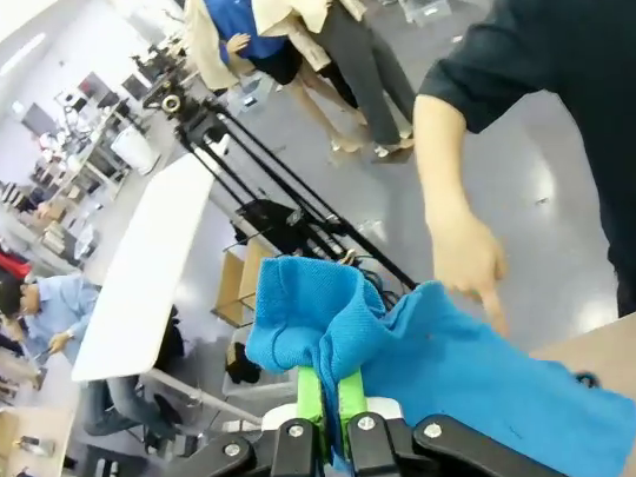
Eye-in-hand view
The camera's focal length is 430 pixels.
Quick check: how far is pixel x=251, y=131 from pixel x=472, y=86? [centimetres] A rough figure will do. 370 cm
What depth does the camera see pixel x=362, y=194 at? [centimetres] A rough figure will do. 251 cm
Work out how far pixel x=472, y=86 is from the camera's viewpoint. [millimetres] 517 mm
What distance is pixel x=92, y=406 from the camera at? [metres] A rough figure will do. 2.00 m
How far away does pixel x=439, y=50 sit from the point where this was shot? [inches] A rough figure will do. 118 in
